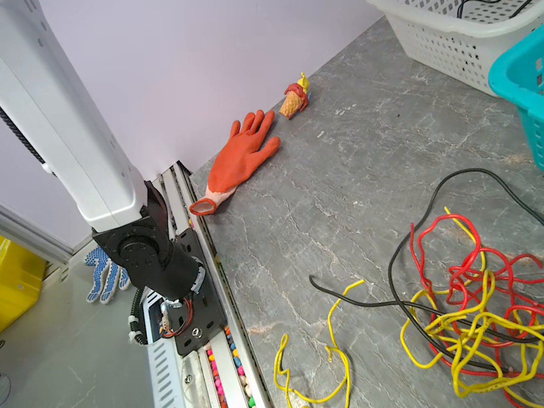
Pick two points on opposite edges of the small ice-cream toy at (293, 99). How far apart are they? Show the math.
Physical size ≈ 6.2 cm
Edges: (280, 112), (308, 86)
Apparent size = sqrt((308 - 280)^2 + (112 - 86)^2) = 38 px
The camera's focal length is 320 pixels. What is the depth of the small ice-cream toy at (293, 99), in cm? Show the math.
Depth = focal length * physical size / apparent size = 320 * 6.2 / 38 = 52.2 cm
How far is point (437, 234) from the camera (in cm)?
33.2
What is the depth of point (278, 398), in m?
0.318
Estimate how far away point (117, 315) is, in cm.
49.9
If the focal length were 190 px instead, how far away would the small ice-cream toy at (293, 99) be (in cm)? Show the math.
Depth = focal length * physical size / apparent size = 190 * 6.2 / 38 = 31.0 cm
